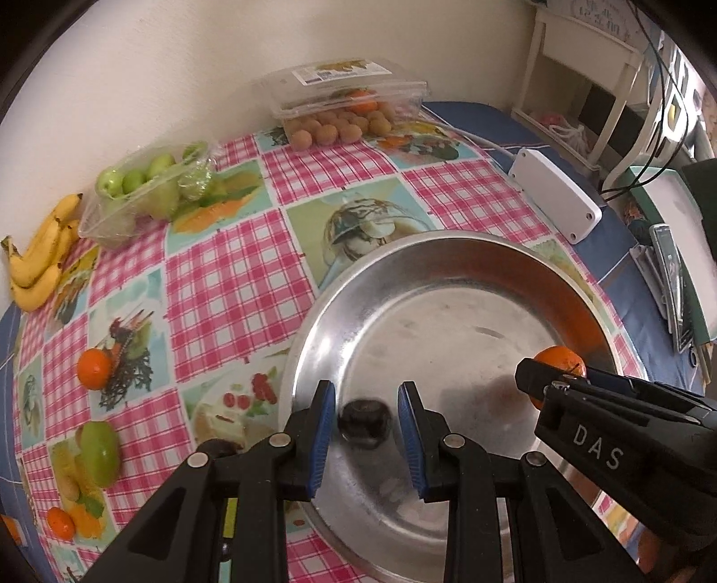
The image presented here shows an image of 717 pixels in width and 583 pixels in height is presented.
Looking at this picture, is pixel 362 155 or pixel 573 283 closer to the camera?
pixel 573 283

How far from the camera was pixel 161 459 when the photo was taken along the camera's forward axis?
0.14 meters

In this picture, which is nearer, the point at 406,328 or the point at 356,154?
the point at 406,328

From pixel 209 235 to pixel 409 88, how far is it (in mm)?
261

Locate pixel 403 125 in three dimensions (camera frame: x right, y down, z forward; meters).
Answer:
(0.053, -0.254, 0.303)

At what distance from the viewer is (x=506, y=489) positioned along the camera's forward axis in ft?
0.20

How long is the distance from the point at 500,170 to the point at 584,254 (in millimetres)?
139

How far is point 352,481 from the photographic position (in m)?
0.14

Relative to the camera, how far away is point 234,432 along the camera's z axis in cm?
15.3

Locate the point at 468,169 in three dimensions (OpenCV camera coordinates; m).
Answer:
(0.119, -0.165, 0.263)

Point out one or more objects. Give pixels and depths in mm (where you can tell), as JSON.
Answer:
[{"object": "steel bowl", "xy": [448, 235], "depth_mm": 178}, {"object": "green mango", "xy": [101, 453]}, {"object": "mandarin", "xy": [94, 368]}, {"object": "white box", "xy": [556, 201], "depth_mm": 222}, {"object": "small orange fruit", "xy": [61, 523]}, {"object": "dark round fruit", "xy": [364, 421], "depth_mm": 142}]

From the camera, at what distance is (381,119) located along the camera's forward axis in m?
0.28

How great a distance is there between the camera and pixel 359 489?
0.451 ft

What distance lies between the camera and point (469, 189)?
0.812 feet

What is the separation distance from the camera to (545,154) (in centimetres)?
30.8

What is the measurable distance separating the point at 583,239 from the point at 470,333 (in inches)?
8.15

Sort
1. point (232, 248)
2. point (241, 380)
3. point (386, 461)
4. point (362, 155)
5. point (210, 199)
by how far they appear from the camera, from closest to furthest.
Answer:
point (386, 461), point (241, 380), point (232, 248), point (210, 199), point (362, 155)

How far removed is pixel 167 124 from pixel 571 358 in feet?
1.62
